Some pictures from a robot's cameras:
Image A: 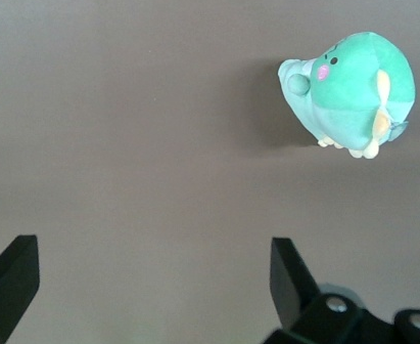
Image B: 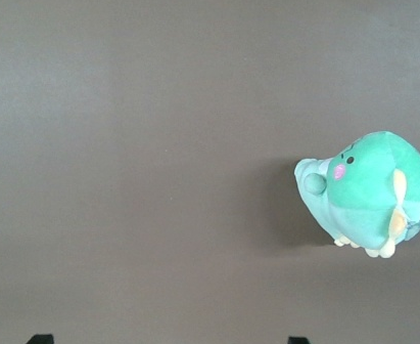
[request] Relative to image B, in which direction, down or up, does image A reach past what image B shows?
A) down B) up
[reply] A) down
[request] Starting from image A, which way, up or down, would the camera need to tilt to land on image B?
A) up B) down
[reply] A) up
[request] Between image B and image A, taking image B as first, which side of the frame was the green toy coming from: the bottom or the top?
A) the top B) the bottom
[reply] B) the bottom
